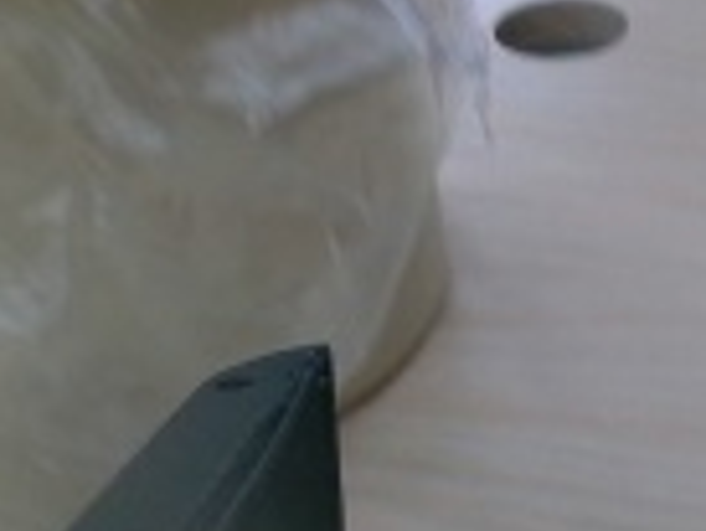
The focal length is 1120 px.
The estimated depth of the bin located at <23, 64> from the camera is 7.9 inches.
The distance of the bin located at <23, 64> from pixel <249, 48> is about 1.4 inches.
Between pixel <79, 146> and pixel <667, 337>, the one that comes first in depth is pixel <79, 146>.
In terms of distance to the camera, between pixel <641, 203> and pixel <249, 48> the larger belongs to pixel <641, 203>.
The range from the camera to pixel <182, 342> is 8.9 inches.
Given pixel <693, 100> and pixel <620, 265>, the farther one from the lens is pixel <693, 100>.
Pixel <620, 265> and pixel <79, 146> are 5.9 inches apart.
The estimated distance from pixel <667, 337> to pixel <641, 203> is 2.4 inches.
